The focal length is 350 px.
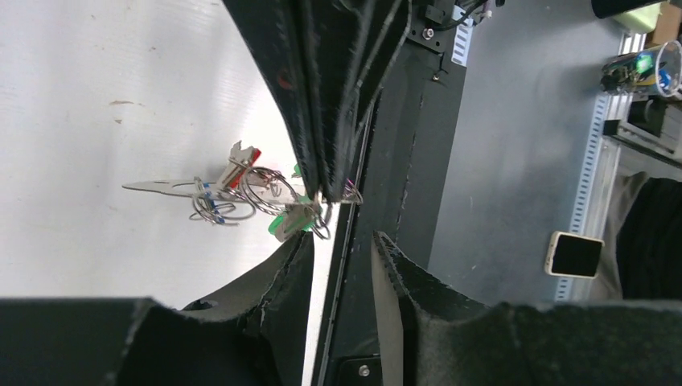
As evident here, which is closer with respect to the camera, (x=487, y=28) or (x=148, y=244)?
(x=148, y=244)

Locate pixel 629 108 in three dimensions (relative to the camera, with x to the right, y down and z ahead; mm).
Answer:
(567, -174, 689)

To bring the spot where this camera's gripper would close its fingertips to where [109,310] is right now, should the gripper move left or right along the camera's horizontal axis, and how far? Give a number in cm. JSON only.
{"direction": "left", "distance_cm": 2.1}

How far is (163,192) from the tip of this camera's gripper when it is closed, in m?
0.25

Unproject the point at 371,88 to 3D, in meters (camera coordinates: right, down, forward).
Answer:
(0.010, -0.042, 0.137)

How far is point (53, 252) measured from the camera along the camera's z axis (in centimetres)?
29.7

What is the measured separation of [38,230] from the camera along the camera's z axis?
0.952ft

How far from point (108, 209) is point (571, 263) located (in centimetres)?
73.1

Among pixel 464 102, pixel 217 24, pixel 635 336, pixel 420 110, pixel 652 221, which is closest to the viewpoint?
pixel 635 336

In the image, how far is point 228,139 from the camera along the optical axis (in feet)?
1.15

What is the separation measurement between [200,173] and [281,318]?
29.9 centimetres

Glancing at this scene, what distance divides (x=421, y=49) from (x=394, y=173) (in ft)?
0.53

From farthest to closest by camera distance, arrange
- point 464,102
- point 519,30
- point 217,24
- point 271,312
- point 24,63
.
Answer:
1. point 519,30
2. point 464,102
3. point 217,24
4. point 24,63
5. point 271,312

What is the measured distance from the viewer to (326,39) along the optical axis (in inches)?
3.66

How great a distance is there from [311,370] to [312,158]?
0.38 meters

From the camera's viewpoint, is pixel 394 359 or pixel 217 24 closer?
pixel 394 359

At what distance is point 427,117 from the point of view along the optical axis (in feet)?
1.51

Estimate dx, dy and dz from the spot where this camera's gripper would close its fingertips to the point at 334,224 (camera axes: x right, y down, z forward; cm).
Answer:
(-1.1, 1.6, 27.1)

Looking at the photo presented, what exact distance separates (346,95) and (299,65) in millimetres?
16

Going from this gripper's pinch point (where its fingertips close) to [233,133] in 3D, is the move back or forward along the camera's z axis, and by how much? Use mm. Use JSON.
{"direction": "forward", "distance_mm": 203}

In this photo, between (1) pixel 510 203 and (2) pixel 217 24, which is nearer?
(2) pixel 217 24

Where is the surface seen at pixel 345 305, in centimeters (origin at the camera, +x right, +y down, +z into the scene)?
(0.0, 13.8, 44.0)

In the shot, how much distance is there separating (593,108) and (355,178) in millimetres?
510

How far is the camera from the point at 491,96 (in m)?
0.51

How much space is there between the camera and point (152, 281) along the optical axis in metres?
0.34

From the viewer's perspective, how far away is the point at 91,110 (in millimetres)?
297

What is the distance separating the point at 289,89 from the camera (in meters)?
0.11
